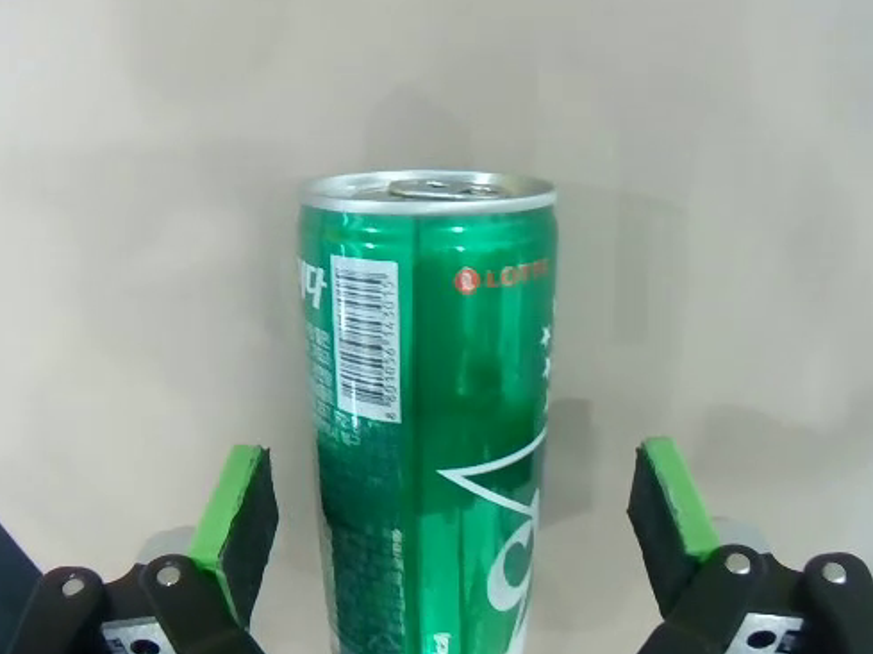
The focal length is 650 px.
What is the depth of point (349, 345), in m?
0.111
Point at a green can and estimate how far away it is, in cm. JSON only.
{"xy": [429, 436], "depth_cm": 11.0}
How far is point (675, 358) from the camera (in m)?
0.158
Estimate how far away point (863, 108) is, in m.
0.137
